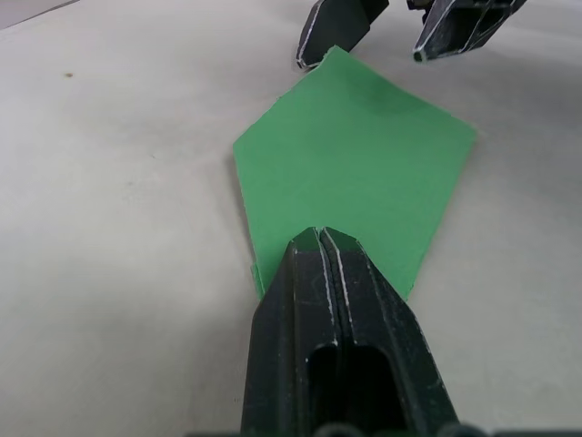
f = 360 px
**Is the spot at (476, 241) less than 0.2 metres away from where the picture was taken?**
Yes

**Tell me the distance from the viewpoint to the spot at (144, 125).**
0.14 metres

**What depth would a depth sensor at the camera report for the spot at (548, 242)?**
0.11 metres

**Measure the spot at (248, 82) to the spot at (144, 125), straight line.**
0.05 metres

